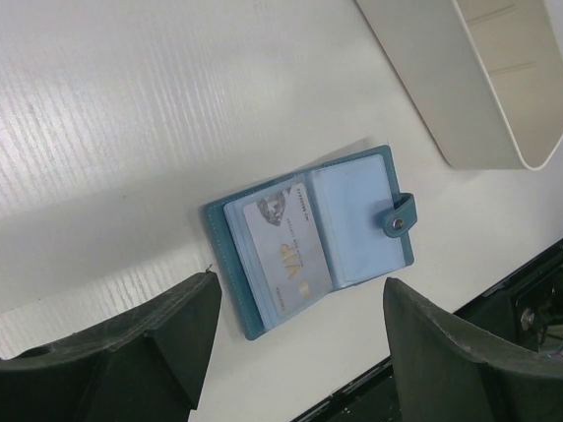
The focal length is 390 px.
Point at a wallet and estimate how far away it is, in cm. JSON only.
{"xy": [320, 230], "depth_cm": 29.9}
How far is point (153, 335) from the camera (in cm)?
8.8
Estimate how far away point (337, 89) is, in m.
0.302
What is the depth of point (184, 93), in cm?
24.1
